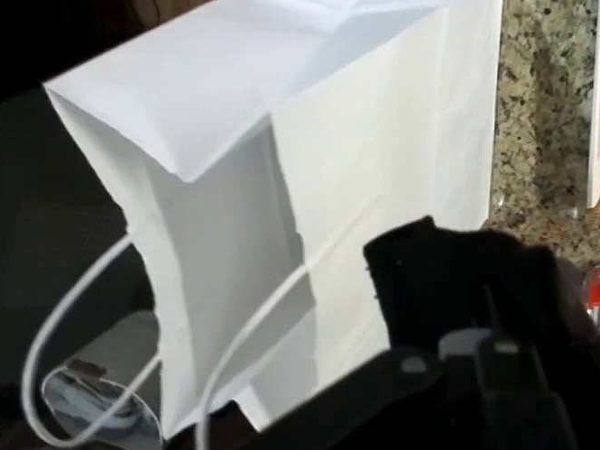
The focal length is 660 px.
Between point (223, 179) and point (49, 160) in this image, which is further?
point (49, 160)

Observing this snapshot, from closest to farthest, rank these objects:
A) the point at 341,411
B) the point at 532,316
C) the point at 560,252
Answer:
the point at 341,411
the point at 532,316
the point at 560,252

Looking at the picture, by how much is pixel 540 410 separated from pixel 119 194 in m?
0.27

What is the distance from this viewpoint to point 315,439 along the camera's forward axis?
0.10 m

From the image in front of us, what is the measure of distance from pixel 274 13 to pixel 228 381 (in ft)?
0.77

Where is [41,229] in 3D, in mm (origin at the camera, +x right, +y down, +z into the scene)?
(-823, 20, 2324)

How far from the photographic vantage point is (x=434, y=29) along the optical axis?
1.303ft

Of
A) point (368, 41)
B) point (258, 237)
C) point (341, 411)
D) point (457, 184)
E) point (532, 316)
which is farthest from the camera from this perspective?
point (457, 184)

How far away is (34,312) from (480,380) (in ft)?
8.77

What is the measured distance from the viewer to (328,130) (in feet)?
0.98

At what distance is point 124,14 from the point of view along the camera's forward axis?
179.4cm

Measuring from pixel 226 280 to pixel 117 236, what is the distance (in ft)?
6.04

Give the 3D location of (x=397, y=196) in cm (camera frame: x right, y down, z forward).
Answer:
(5.8, -1.7, 38.9)

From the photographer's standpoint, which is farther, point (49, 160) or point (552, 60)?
point (49, 160)

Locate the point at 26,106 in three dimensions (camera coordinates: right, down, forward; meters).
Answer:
(-0.770, -0.335, 2.082)

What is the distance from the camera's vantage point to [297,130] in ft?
0.91

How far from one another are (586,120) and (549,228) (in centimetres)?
11.2

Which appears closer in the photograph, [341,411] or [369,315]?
[341,411]

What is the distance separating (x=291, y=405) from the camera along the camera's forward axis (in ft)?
1.29

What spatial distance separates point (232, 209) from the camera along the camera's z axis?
410mm

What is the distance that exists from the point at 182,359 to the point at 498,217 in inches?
13.80

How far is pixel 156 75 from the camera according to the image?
1.138 ft

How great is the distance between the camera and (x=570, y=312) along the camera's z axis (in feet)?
0.46
